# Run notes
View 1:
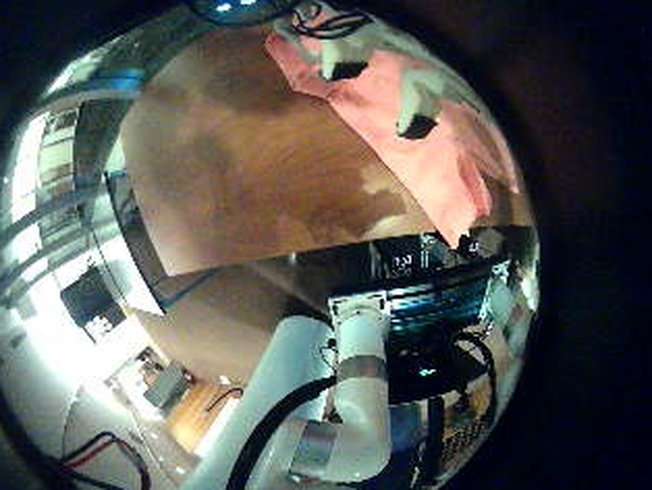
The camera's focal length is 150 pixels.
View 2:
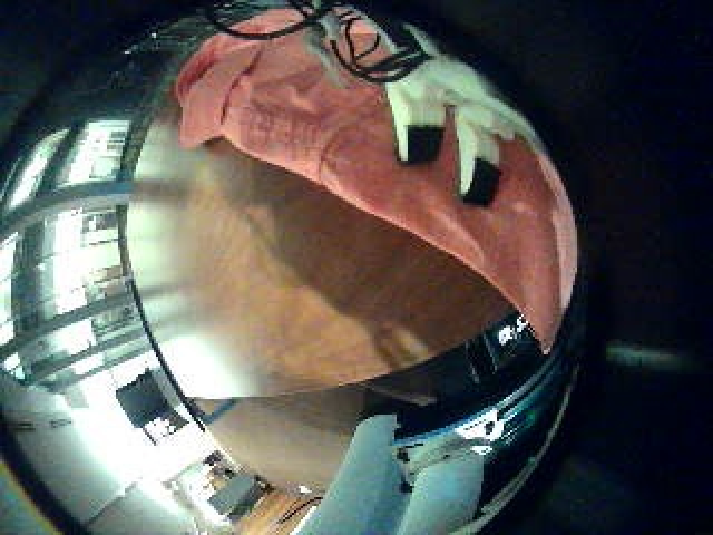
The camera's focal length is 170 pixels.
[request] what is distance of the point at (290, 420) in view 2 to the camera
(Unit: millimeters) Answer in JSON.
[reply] {"value_mm": 1383}
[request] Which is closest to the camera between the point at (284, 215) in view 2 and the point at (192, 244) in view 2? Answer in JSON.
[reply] {"value": "point at (284, 215) in view 2"}
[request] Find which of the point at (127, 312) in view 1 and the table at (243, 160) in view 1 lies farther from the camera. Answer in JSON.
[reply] {"value": "point at (127, 312) in view 1"}
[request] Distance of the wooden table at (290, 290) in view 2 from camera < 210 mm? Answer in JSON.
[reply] {"value": true}
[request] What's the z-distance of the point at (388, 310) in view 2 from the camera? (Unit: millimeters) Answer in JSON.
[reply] {"value_mm": 69}
